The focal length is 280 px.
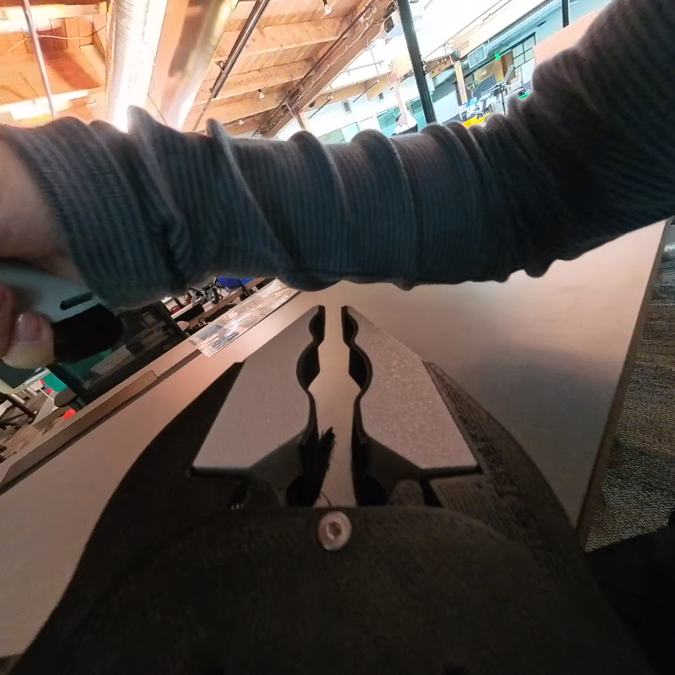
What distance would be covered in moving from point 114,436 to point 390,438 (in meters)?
0.485

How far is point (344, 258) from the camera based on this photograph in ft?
0.490

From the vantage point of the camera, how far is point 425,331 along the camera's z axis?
0.924ft

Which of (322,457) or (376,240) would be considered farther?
(322,457)

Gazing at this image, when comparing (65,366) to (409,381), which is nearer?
(409,381)

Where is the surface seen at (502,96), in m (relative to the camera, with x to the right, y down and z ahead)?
(2.324, -3.387, 3.980)

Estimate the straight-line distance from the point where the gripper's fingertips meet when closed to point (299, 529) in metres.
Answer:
0.113

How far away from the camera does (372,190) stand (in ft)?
0.461

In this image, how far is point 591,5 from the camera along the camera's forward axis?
12.808ft

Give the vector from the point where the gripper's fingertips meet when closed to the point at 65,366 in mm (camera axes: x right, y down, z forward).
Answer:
(-1034, 124, 924)

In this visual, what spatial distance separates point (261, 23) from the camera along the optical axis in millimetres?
4465

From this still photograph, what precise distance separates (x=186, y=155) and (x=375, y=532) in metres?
0.141

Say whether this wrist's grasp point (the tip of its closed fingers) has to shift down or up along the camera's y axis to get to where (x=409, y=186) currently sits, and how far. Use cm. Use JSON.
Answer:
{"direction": "up", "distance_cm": 6.2}

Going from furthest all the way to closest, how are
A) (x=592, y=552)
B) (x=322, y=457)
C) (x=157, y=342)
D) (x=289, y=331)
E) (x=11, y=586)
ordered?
(x=157, y=342) > (x=592, y=552) > (x=11, y=586) > (x=322, y=457) > (x=289, y=331)

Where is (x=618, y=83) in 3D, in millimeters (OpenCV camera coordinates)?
(122, -111, 123)

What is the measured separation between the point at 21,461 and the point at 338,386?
0.602 m

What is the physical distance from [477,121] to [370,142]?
513.8cm

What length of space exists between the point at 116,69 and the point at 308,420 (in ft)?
14.076

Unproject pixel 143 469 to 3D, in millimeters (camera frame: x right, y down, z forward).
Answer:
(-43, 29, 63)

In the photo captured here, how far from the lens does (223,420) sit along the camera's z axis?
0.245 feet

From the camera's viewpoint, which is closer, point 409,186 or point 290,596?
point 290,596

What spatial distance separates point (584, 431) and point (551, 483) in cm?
3.6

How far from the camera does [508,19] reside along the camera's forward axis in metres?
4.367

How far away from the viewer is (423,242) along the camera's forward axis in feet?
0.521

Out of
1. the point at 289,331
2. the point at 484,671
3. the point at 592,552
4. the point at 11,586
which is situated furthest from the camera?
the point at 592,552

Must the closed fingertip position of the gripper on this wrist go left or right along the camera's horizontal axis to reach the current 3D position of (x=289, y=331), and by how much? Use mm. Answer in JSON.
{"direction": "left", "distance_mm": 19}

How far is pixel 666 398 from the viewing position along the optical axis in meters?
0.902
